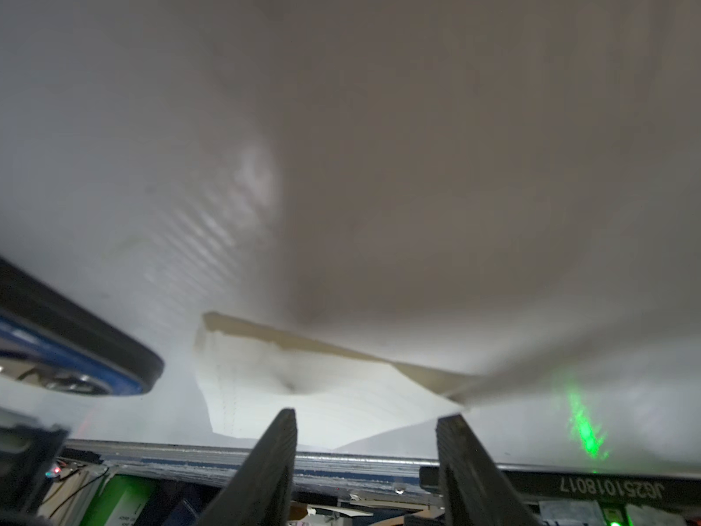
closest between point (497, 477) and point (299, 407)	point (497, 477)
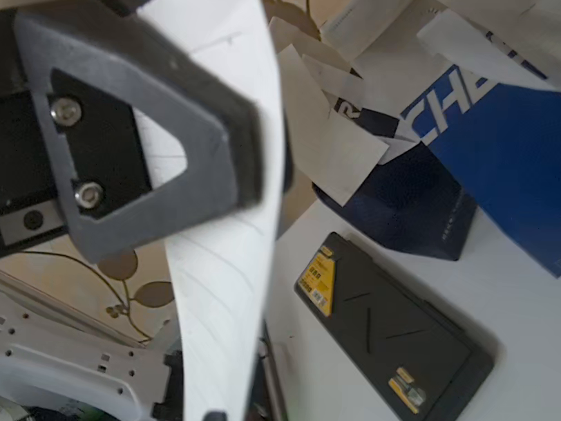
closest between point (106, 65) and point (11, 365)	point (106, 65)
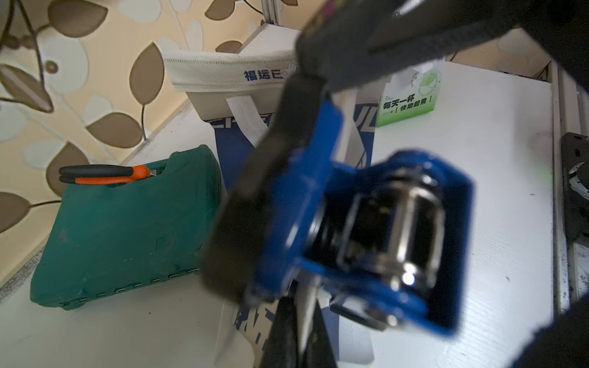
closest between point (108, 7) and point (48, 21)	point (48, 21)
